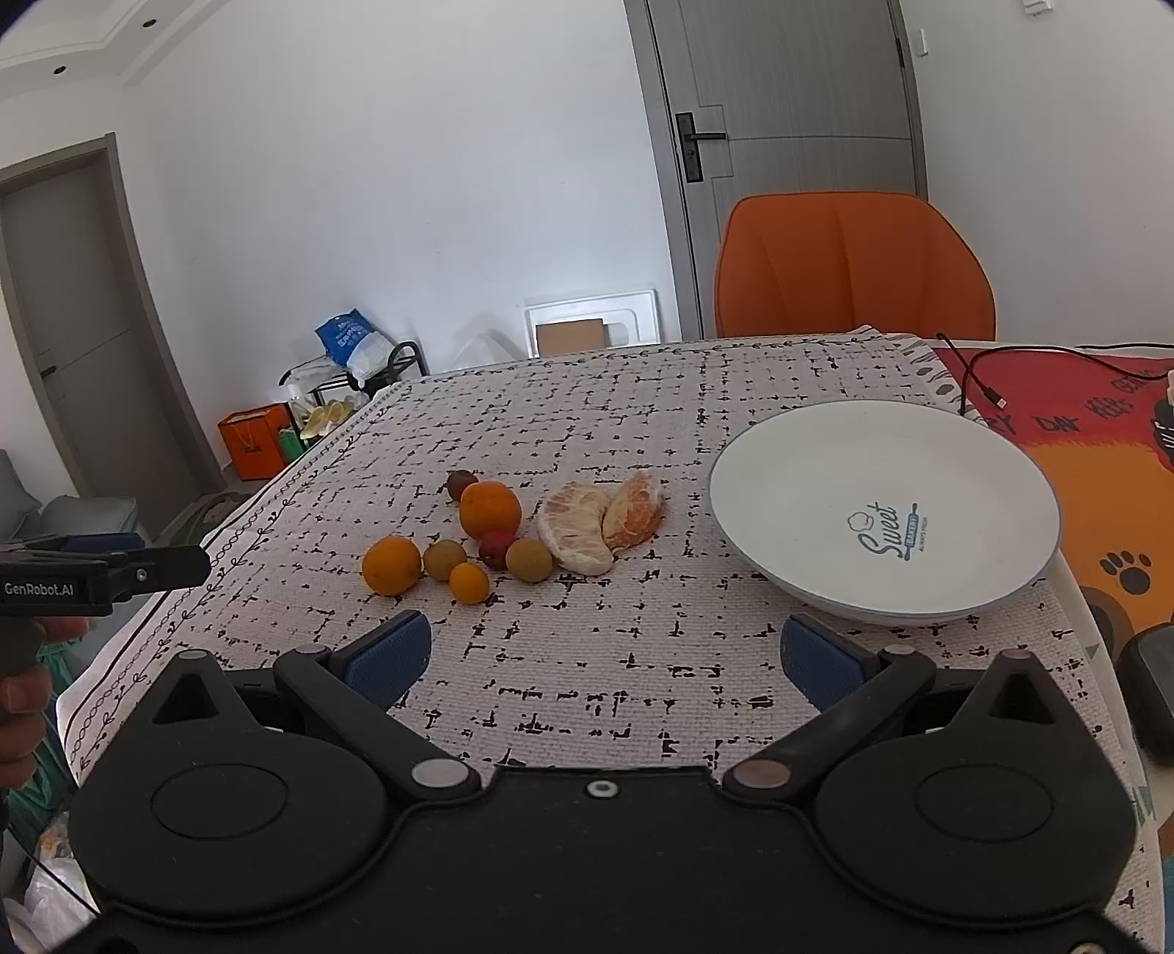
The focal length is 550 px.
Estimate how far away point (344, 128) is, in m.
1.568
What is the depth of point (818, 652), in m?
0.106
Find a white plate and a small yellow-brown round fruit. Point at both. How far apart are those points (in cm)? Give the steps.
White plate: at (882, 511), depth ~ 30.1 cm
Small yellow-brown round fruit: at (527, 558), depth ~ 31.0 cm
Offset across the image ~ 21.3 cm
Depth offset = 31.0 - 30.1 = 0.9 cm
Distance = sqrt(offset across the image**2 + depth offset**2) = sqrt(21.3**2 + 0.9**2) = 21.3 cm
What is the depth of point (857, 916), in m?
0.033
